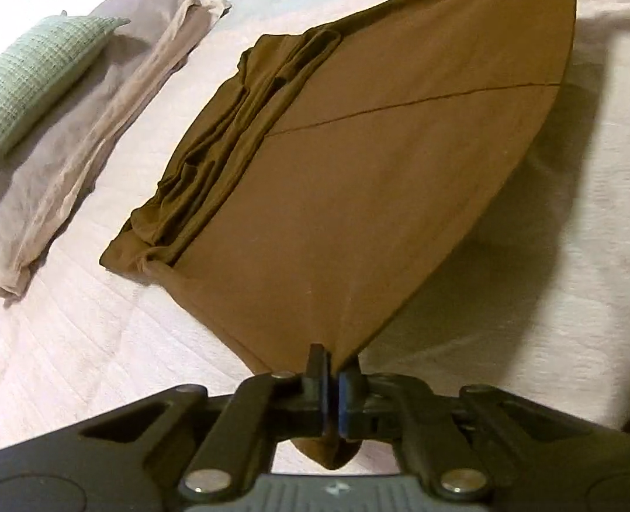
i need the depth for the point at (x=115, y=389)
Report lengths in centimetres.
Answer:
39.7 centimetres
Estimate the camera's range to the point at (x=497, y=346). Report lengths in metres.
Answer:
0.230 metres
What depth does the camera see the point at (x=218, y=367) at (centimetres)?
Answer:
33.4 centimetres
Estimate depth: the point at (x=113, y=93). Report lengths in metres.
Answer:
0.755 metres
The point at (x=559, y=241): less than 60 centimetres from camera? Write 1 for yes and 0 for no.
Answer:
1
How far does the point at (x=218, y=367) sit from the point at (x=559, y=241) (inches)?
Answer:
10.4 inches
